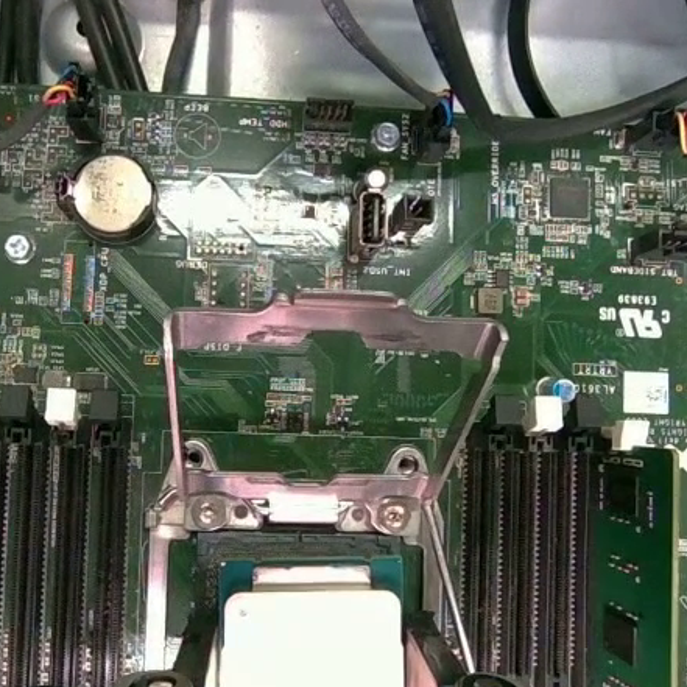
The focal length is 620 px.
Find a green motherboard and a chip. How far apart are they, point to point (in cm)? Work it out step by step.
Green motherboard: at (613, 567), depth ≈ 15.0 cm
Chip: at (567, 190), depth ≈ 16.9 cm
Gap across the image ≈ 9.8 cm
Depth gap = 16.9 − 15.0 = 1.9 cm
Straight-line distance = √(gap across the image² + depth gap²) = √(9.8² + 1.9²) = 10.0 cm
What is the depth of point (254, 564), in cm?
15.0
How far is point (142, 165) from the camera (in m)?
0.156
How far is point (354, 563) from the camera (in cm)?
15.3
